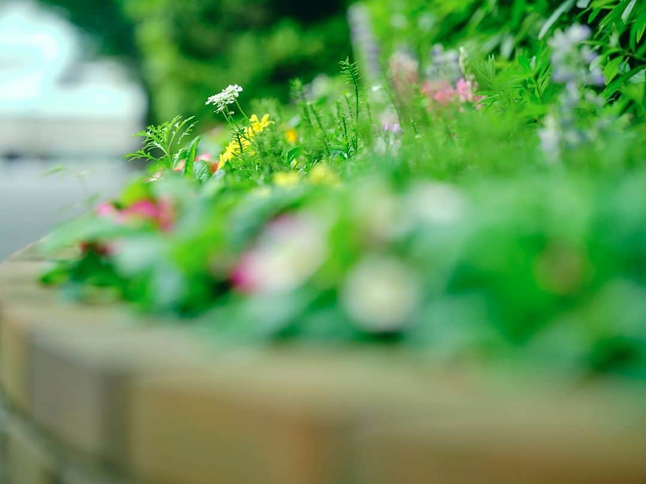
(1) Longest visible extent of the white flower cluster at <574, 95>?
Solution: It's 0.113 m long.
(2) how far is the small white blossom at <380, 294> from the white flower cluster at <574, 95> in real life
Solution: Estimated: 0.363 m.
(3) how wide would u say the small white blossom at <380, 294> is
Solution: 0.046 m
